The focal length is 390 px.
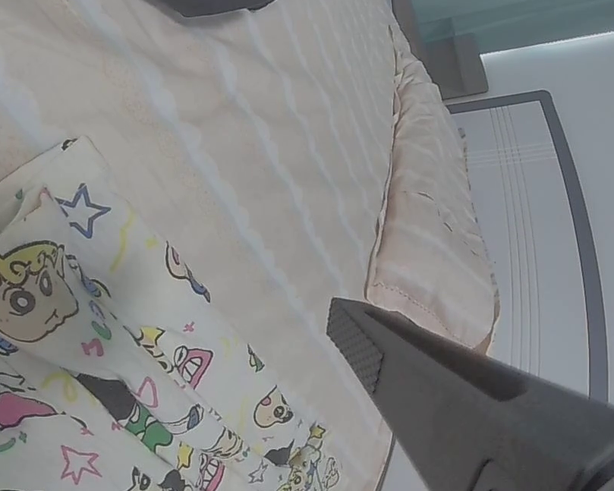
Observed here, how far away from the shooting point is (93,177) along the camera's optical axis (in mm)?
158

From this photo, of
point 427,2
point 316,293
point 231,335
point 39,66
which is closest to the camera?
point 39,66

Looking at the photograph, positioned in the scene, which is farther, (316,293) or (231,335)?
(316,293)

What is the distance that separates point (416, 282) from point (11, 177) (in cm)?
67.9

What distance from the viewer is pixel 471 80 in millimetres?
1417

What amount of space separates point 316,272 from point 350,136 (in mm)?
227

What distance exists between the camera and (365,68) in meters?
0.708

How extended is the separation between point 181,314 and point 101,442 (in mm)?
79

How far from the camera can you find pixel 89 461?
176 mm

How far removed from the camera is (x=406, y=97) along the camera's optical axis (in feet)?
2.992

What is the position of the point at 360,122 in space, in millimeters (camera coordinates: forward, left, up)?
(632, -91, 188)

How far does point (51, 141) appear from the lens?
0.487ft

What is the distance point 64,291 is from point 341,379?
0.494m

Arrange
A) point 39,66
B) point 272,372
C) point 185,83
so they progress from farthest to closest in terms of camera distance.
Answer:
point 272,372 > point 185,83 > point 39,66

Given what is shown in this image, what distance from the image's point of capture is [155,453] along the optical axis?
8.31 inches

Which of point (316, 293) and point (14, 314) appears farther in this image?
point (316, 293)

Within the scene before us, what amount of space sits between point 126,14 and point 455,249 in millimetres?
767

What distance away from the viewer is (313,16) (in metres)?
0.471

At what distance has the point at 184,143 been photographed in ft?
0.777

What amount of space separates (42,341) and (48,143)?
89mm

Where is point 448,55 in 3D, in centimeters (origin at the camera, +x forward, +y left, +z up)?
(152.9, -61.6, 70.7)

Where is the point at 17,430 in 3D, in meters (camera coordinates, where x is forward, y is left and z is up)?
(0.139, 0.112, -0.090)

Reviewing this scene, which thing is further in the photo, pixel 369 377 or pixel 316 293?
pixel 316 293
